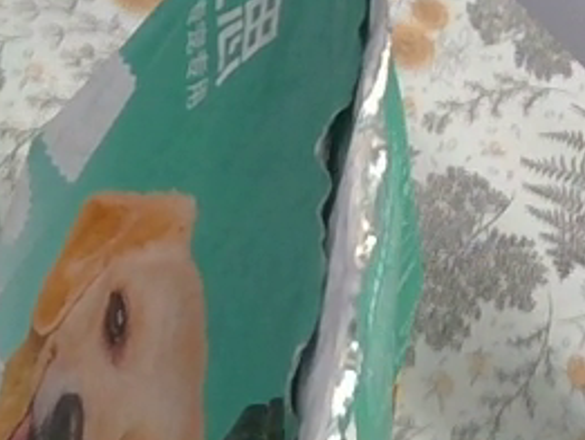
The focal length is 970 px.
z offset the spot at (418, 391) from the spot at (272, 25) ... 365 mm.
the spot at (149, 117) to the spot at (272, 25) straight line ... 43 mm.
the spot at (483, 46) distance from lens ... 693 mm.
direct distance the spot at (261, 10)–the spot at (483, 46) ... 543 mm.
